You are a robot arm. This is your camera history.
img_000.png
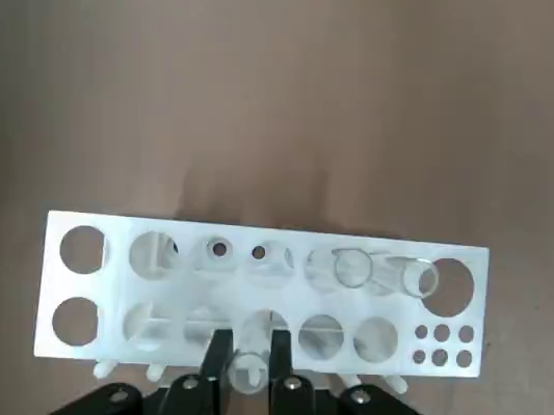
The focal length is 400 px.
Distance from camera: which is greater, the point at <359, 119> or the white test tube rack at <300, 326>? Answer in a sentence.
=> Out of the point at <359, 119> and the white test tube rack at <300, 326>, the one further from the camera is the point at <359, 119>.
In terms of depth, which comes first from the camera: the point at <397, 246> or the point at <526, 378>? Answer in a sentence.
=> Comparing how far the point at <397, 246> and the point at <526, 378> are from the camera, the nearer is the point at <397, 246>.
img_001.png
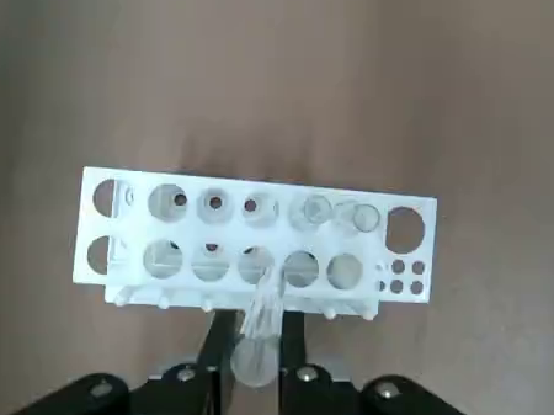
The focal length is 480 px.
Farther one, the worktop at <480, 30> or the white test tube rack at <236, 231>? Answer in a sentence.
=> As for the worktop at <480, 30> and the white test tube rack at <236, 231>, the farther away is the worktop.
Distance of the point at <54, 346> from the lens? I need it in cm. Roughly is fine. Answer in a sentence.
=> The camera is separated from the point at <54, 346> by 37 centimeters.
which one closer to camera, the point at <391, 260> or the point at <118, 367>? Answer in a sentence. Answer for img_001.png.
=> Weighing the point at <391, 260> against the point at <118, 367> for camera distance, the nearer is the point at <391, 260>.
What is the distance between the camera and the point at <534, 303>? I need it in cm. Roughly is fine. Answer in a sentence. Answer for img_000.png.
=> From the lens, the point at <534, 303> is about 31 centimeters away.
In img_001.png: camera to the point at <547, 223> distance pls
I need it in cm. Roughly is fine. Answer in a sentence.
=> The point at <547, 223> sits 42 centimeters from the camera.
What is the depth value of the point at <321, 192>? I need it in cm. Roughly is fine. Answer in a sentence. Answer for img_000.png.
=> The point at <321, 192> appears at a camera distance of 30 centimeters.
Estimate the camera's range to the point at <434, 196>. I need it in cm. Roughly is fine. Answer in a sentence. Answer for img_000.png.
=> The point at <434, 196> has a depth from the camera of 30 centimeters.
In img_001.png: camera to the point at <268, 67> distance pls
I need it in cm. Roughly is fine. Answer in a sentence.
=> The photo places the point at <268, 67> at a depth of 39 centimeters.
